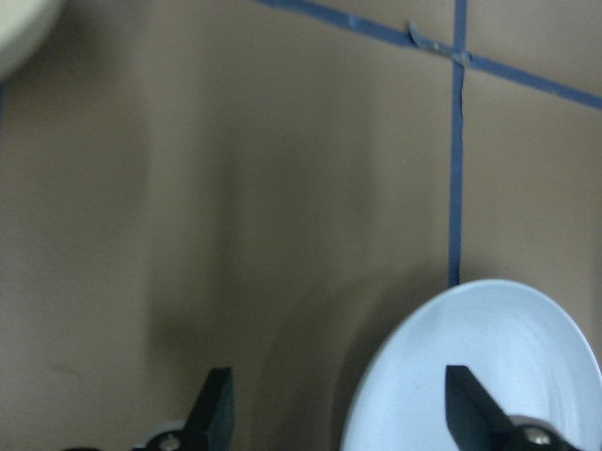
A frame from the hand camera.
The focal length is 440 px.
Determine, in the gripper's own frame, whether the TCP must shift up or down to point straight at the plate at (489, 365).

down

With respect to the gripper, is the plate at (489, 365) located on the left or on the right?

right

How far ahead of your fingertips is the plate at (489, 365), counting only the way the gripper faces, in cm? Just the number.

11.3

